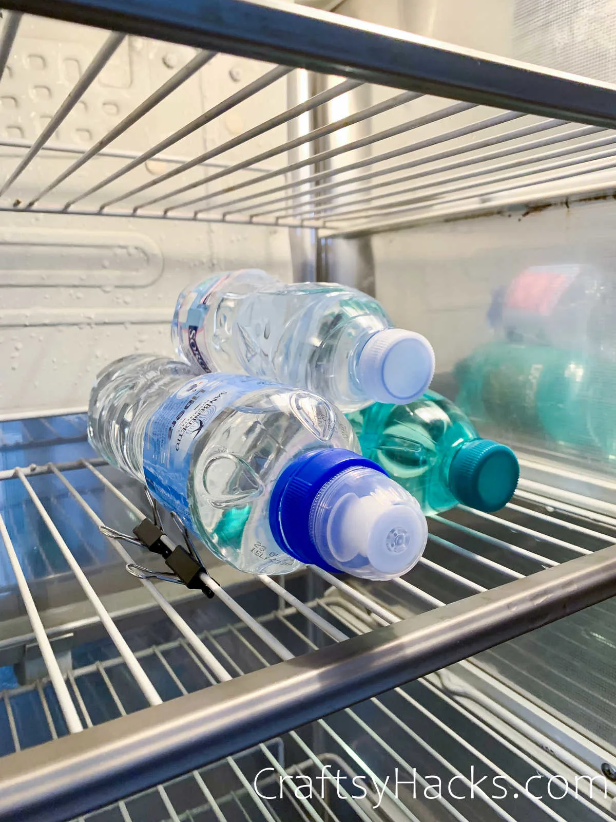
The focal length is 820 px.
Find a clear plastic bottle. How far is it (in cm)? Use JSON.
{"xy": [254, 468], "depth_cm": 30.6}
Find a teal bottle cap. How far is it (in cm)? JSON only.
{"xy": [484, 474], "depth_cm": 33.7}
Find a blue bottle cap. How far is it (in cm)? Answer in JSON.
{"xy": [347, 516], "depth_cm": 26.3}
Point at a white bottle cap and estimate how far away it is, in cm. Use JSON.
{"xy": [396, 366], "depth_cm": 34.0}
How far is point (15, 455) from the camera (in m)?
0.478
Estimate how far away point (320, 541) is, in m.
0.267
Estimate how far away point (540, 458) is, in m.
0.444
